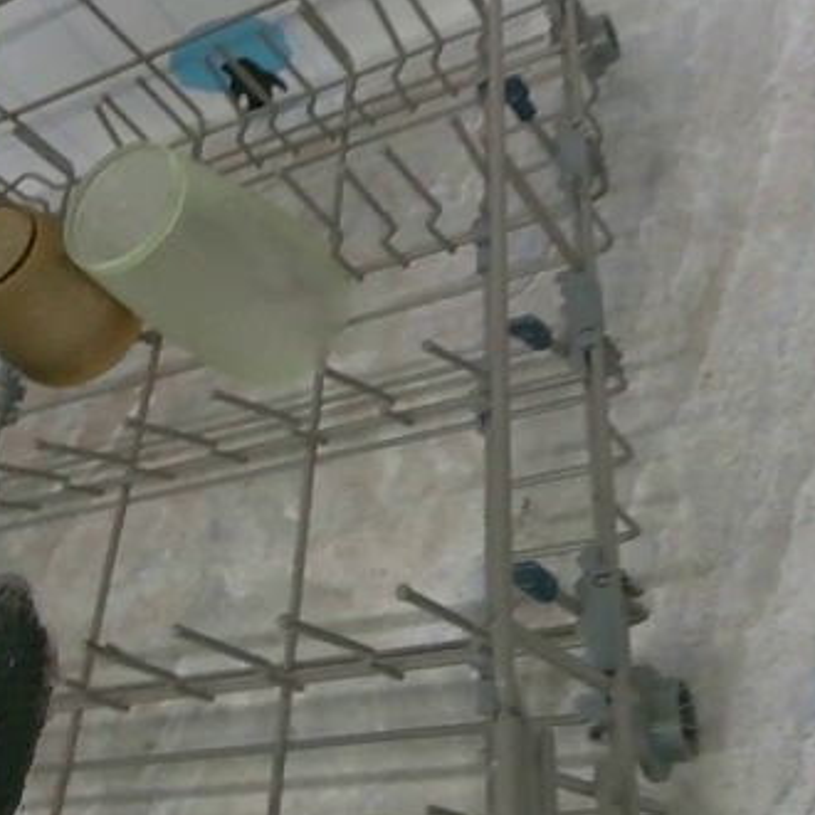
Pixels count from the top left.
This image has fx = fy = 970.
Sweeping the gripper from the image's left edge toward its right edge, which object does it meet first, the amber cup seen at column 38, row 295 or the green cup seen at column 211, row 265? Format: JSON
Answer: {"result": "the amber cup"}
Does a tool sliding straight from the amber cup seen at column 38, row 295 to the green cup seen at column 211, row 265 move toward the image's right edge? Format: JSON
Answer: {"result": "yes"}
